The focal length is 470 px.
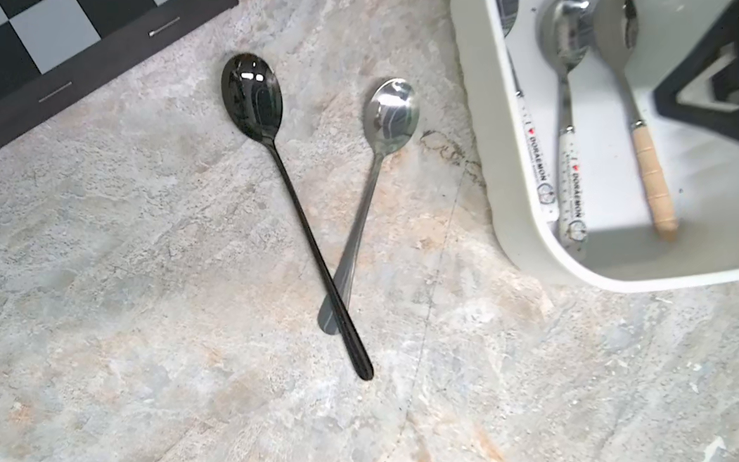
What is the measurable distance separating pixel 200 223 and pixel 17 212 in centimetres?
11.7

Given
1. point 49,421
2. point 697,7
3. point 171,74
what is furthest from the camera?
point 697,7

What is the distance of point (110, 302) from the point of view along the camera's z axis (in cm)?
26.8

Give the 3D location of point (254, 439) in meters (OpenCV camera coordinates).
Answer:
(-0.070, 0.116, 0.275)

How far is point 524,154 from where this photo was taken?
275mm

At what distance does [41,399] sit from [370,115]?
0.263 m

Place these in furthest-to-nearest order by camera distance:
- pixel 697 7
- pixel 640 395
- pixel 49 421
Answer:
1. pixel 697 7
2. pixel 640 395
3. pixel 49 421

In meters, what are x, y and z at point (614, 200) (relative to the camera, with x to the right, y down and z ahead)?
(0.159, -0.020, 0.355)

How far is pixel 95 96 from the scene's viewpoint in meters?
0.289

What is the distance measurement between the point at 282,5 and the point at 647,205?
11.08 inches

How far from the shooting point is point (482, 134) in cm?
32.6

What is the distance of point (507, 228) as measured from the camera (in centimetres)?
31.0

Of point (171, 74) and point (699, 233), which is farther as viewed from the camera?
point (699, 233)

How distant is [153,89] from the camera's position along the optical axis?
299 mm

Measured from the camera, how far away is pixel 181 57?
0.308 meters

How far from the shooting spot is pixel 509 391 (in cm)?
31.5

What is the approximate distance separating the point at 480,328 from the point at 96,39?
289 mm

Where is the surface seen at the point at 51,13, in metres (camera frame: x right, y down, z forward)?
(-0.190, -0.122, 0.251)

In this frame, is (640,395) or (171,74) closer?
(171,74)

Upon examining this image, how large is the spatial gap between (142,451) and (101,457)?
0.077 feet

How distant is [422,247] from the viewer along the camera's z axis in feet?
1.053

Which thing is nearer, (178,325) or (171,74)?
(178,325)

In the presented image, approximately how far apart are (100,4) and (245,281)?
18.2 cm
